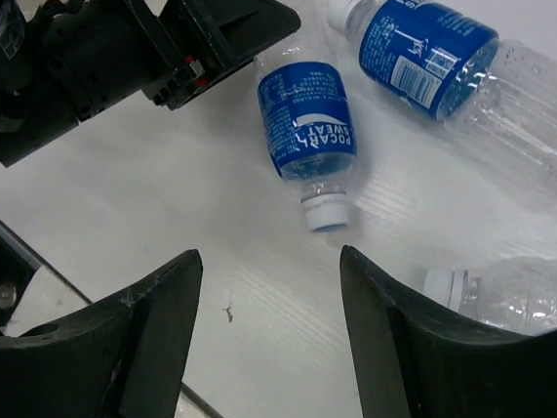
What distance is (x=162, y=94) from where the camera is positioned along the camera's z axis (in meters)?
0.256

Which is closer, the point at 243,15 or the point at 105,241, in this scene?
the point at 243,15

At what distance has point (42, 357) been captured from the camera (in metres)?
0.053

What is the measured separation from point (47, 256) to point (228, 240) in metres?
0.219

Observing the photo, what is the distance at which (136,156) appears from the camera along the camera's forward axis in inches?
15.13

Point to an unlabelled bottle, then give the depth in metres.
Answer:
(526, 296), 0.224 metres

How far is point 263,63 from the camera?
0.923 ft

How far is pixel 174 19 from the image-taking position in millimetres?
217

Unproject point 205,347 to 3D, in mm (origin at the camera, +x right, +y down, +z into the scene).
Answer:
(-60, 114, 319)

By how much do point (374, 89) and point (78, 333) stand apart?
0.282 meters

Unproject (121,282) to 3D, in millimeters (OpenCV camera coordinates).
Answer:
(-148, 69, 364)

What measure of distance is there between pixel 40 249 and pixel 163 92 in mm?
268

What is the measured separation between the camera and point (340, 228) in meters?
0.291

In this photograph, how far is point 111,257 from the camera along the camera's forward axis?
37.4cm

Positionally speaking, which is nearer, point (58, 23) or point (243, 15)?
point (58, 23)

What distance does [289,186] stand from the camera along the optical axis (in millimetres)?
315

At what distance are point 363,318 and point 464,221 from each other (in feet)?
0.617

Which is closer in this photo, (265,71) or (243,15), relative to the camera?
(243,15)
